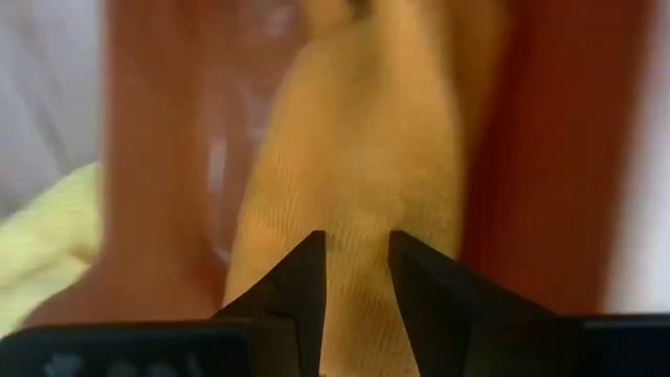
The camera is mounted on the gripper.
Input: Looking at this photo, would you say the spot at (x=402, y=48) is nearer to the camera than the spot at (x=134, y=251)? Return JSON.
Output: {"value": true}
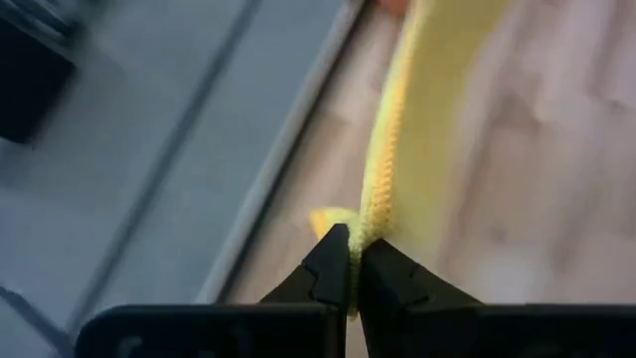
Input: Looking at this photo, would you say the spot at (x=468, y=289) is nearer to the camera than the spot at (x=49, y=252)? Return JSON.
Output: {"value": true}
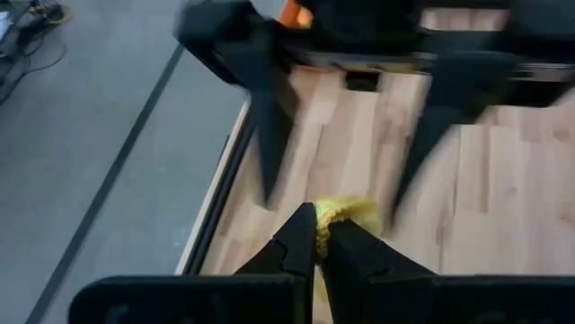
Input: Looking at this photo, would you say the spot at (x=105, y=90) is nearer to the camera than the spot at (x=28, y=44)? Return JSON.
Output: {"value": true}
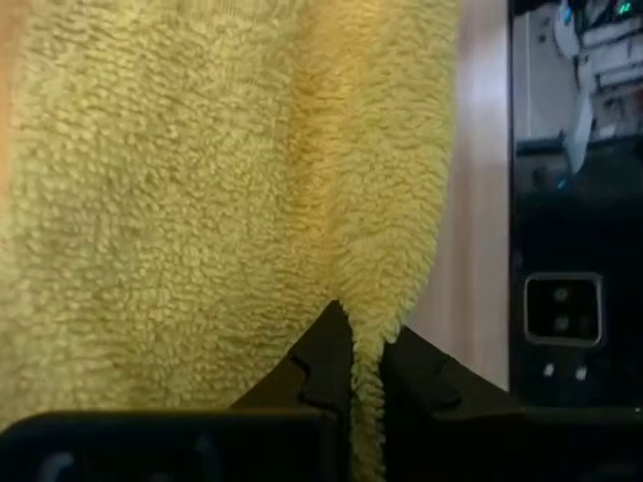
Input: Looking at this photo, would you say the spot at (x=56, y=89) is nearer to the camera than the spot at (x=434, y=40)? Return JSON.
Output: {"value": true}
